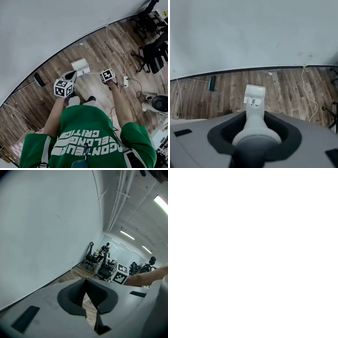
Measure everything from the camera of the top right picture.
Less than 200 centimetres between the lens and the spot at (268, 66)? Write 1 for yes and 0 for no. 1
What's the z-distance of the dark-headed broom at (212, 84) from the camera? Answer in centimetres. 101.2 centimetres.
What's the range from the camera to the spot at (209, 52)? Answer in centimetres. 67.3 centimetres.
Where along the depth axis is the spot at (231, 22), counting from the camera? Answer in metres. 0.415 metres.
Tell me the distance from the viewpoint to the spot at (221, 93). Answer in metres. 0.973 metres.
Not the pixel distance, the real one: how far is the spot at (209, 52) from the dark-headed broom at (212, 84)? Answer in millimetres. 527 millimetres.
